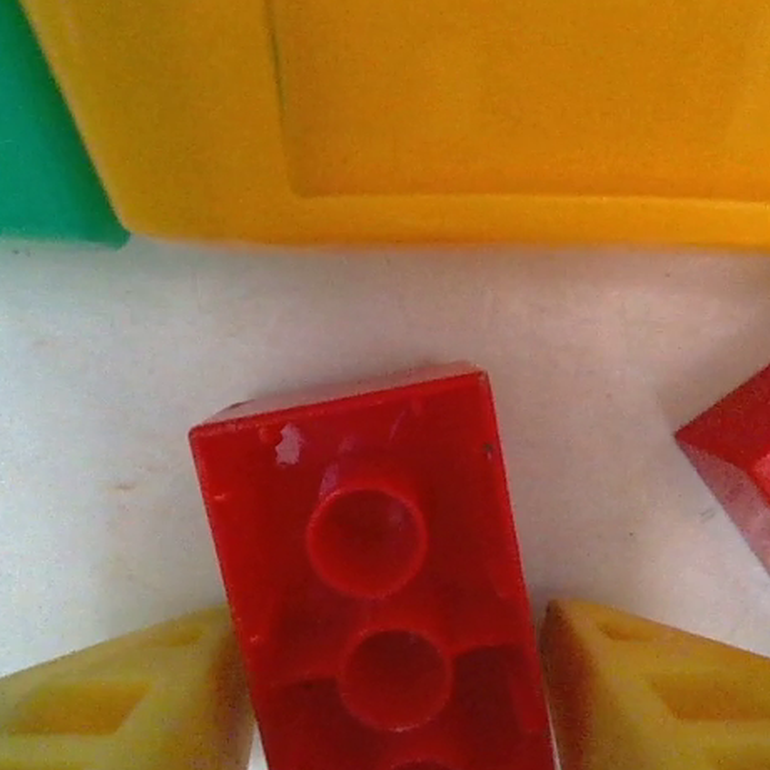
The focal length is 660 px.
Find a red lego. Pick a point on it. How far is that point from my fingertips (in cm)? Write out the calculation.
Where the fingertips would meet: at (401, 634), depth ~ 9.4 cm
Red lego: at (358, 498), depth ~ 7.6 cm
Ahead = object depth - fingertip depth = 7.6 - 9.4 = -1.8 cm
Right of the fingertips ~ -0.5 cm
Down from the fingertips ~ -2.2 cm
Total distance = sqrt(ahead**2 + right**2 + down**2) = sqrt((-1.8)**2 + (-0.5)**2 + (-2.2)**2) = 2.9 cm
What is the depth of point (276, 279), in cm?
8.8
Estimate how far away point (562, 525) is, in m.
0.09
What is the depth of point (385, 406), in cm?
7.2
